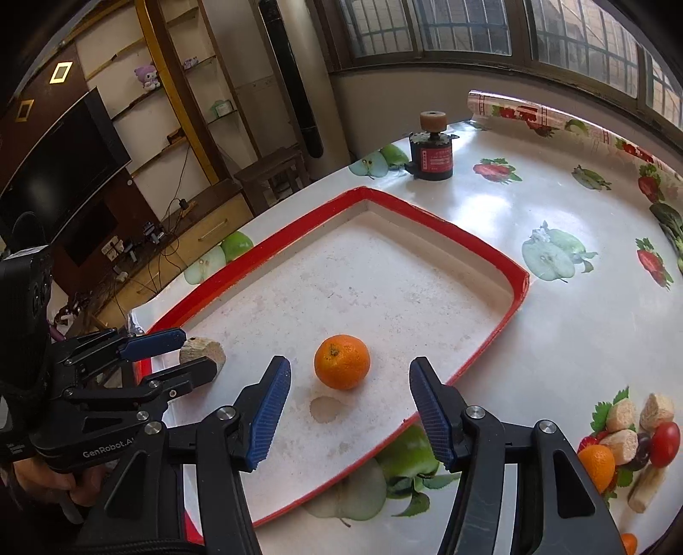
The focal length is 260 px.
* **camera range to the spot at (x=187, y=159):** 58.3 inches.
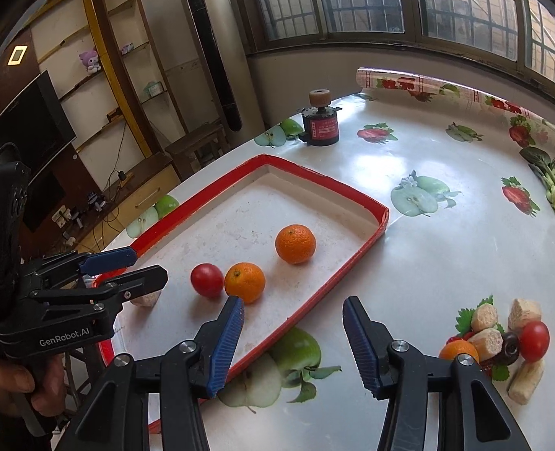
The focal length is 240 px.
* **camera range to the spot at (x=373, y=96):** 19.4 inches.
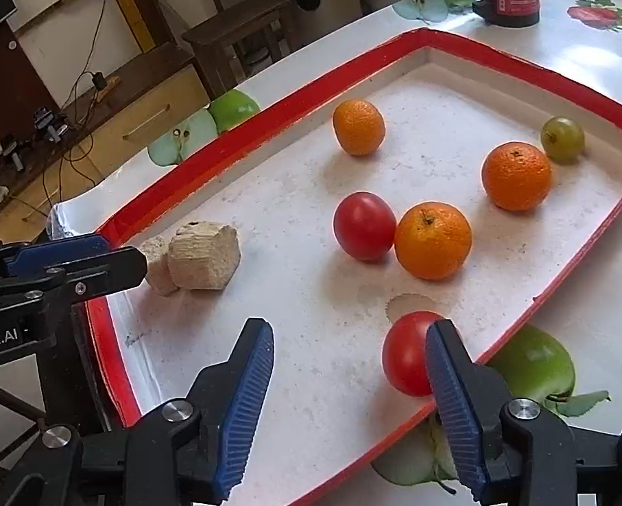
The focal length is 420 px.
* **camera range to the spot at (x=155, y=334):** 8.7 inches.
